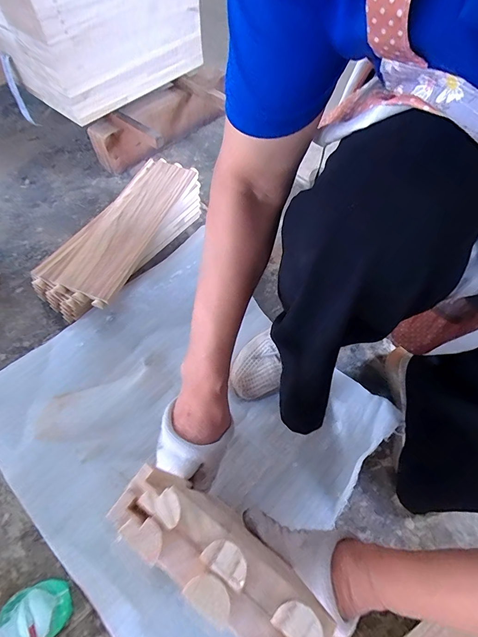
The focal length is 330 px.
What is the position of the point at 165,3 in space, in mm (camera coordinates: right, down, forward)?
(-167, -716, 755)

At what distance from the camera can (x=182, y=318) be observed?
64.5 centimetres

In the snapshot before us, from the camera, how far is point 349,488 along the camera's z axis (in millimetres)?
508

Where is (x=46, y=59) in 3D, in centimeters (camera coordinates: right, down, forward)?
(-39.0, -52.6, 67.6)

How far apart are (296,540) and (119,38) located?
3.177 ft

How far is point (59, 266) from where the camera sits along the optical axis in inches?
24.26

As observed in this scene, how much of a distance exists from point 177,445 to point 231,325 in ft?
0.42

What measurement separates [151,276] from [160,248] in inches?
4.34

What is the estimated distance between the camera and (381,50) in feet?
0.60

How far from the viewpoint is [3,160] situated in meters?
0.87

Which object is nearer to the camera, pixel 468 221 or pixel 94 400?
pixel 468 221

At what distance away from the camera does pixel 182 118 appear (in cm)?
91.9

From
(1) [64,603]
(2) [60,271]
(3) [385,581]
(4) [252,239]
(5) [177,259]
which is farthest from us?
(5) [177,259]

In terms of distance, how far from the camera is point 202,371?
33.9 centimetres

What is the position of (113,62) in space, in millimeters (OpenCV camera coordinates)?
(-280, -574, 746)

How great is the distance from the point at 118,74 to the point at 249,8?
2.365 feet

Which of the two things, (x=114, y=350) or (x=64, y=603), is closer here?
(x=64, y=603)

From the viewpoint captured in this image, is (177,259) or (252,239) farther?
(177,259)

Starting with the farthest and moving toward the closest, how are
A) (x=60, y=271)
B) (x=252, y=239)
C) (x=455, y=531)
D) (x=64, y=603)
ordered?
1. (x=60, y=271)
2. (x=455, y=531)
3. (x=64, y=603)
4. (x=252, y=239)

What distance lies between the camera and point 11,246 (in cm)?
73.2

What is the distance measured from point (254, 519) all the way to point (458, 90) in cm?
36.5

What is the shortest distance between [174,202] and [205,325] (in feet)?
1.50

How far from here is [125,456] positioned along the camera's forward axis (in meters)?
0.53
